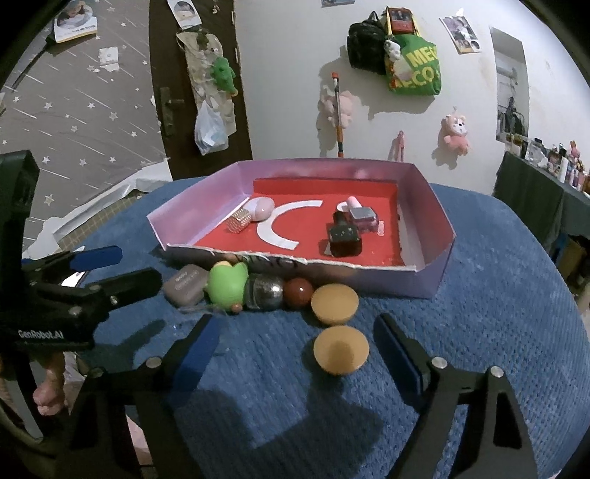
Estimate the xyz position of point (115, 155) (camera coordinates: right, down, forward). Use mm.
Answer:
(-671, -376, 582)

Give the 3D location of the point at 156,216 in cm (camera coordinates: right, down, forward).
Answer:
(-17.6, -5.0, 24.5)

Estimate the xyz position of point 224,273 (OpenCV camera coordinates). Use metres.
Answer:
(-0.062, 0.015, 0.190)

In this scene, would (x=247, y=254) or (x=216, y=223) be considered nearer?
(x=247, y=254)

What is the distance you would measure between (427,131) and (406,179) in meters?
1.19

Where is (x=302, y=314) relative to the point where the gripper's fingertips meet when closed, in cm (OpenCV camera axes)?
(0.5, 1.3, 5.9)

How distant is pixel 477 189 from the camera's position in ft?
3.71

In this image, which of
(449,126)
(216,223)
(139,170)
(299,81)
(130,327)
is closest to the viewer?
(130,327)

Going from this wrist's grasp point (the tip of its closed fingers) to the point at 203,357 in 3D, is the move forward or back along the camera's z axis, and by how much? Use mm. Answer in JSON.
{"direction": "back", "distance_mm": 42}

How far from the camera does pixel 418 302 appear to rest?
180 mm

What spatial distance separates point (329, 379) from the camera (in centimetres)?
13.8

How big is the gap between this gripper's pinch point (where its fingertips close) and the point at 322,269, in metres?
0.06

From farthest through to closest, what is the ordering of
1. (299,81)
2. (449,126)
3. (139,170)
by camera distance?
(299,81) → (449,126) → (139,170)

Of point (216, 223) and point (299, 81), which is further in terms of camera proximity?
point (299, 81)

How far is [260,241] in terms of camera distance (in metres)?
0.28

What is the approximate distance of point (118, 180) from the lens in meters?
0.63

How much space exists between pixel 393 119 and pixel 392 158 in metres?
0.26

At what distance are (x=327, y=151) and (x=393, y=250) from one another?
1370 millimetres

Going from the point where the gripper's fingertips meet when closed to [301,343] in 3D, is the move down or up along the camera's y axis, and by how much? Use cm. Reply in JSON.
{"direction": "down", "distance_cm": 3.1}

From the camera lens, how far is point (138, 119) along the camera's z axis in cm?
61.9

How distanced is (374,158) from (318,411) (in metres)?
1.50

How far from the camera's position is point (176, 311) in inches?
7.87

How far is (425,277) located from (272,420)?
0.16 meters

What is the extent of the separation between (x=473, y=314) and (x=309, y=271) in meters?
0.16

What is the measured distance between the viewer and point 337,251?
23.6cm

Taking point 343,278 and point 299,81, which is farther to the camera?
point 299,81

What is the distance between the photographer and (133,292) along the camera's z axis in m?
0.11
